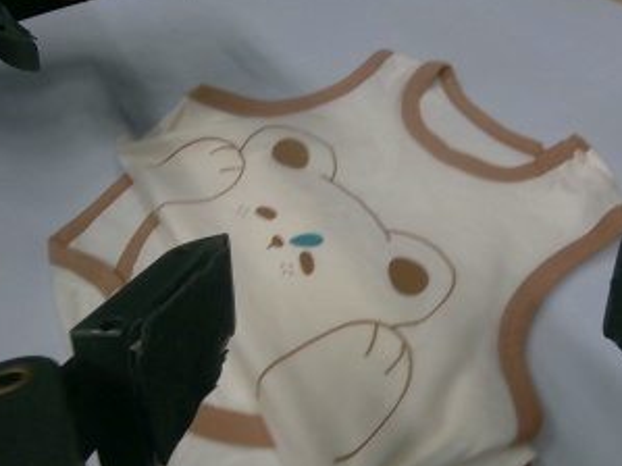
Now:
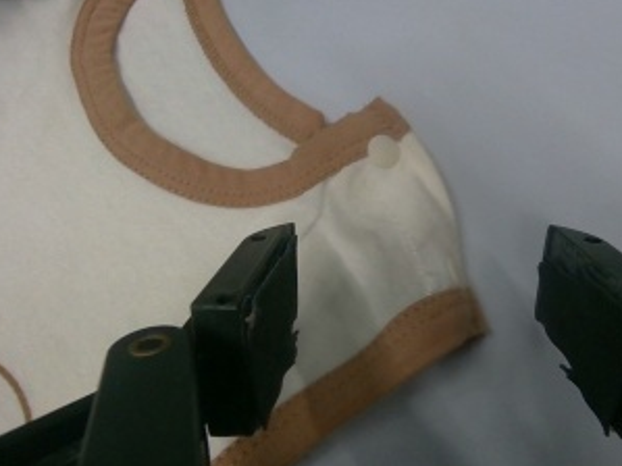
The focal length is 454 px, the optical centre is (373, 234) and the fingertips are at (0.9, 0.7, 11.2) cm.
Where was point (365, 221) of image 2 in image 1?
[578, 184]
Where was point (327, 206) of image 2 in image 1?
[557, 179]
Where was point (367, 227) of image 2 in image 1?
[580, 186]
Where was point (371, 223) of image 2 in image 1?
[581, 185]
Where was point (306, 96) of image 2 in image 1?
[529, 135]
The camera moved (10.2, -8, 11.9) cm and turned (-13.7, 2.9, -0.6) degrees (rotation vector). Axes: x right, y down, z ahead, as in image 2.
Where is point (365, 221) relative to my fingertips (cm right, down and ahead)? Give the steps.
Same point in image 1: (578, 184)
Lens distortion: small
Without the rotation = (578, 184) rotated by (13.7, -2.9, 0.6) degrees = (563, 73)
Disparity in x = 563 − 365 = 198 px
Pixels from centre = 563 − 373 = 190 px
Depth = (focal length × move right − pixels from centre × move ahead) ÷ disparity = (454 × 10.2 − 190 × 11.9) ÷ 198 = (4630.8 − 2261) ÷ 198 = 2369.8 ÷ 198 = 12.0 cm
Right of the camera = (x − centre x) × depth ÷ focal length = (365 − 373) × 12.0 ÷ 454 = -0.2 cm
Down from the camera = (y − centre y) × depth ÷ focal length = (221 − 234) × 12.0 ÷ 454 = -0.3 cm
Offset = (right, down, depth) − fingertips = (-0.2, -0.3, 12.0) − (0.9, 0.7, 11.2) = (-1.1, -1.0, 0.8) cm
Would the fingertips close on that exact spot? maybe
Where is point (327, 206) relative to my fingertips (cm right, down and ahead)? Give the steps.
Same point in image 1: (557, 179)
Lens distortion: small
Without the rotation = (557, 179) rotated by (13.7, -2.9, 0.6) degrees = (542, 68)
Disparity in x = 542 − 327 = 215 px
Pixels from centre = 542 − 373 = 169 px
Depth = (focal length × move right − pixels from centre × move ahead) ÷ disparity = (454 × 10.2 − 169 × 11.9) ÷ 215 = (4630.8 − 2011.1) ÷ 215 = 2619.7 ÷ 215 = 12.2 cm
Right of the camera = (x − centre x) × depth ÷ focal length = (327 − 373) × 12.2 ÷ 454 = -1.2 cm
Down from the camera = (y − centre y) × depth ÷ focal length = (206 − 234) × 12.2 ÷ 454 = -0.8 cm
Offset = (right, down, depth) − fingertips = (-1.2, -0.8, 12.2) − (0.9, 0.7, 11.2) = (-2.1, -1.5, 1.0) cm
Would the fingertips close on that exact spot? maybe
